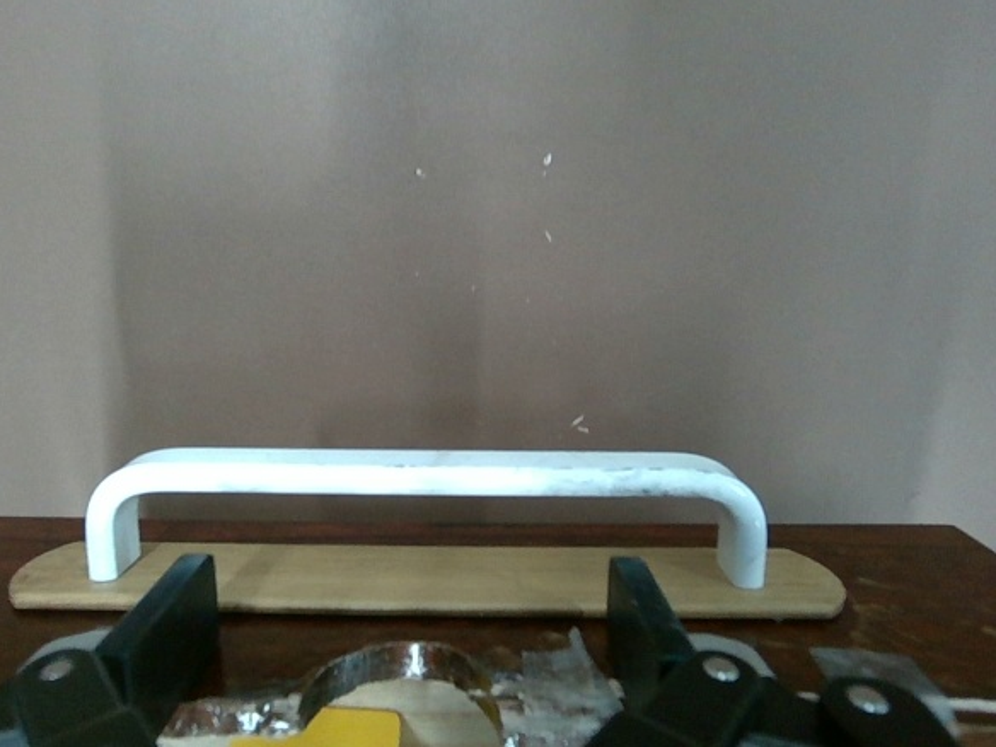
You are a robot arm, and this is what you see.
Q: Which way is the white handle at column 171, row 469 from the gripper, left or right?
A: left
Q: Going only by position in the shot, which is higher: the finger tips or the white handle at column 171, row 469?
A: the white handle at column 171, row 469
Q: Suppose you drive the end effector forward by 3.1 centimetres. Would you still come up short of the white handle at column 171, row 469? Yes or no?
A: no
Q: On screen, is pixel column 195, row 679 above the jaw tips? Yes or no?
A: no
